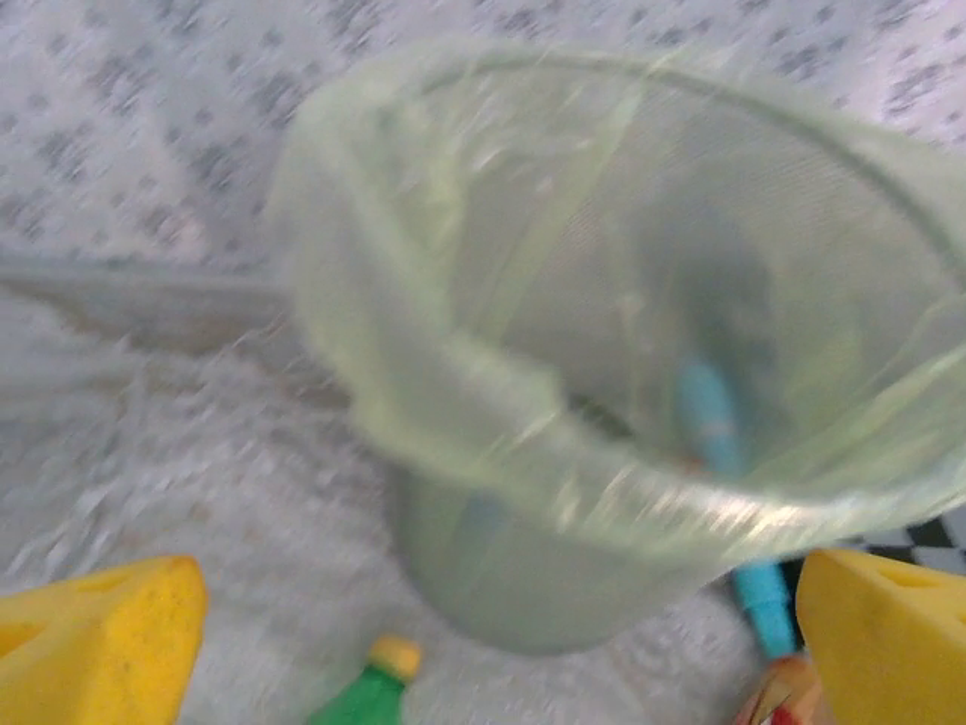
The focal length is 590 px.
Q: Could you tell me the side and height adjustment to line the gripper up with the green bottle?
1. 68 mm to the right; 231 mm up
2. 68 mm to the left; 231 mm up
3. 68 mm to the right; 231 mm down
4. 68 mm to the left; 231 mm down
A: 4. 68 mm to the left; 231 mm down
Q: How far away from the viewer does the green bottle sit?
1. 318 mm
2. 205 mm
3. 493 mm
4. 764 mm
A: 1. 318 mm
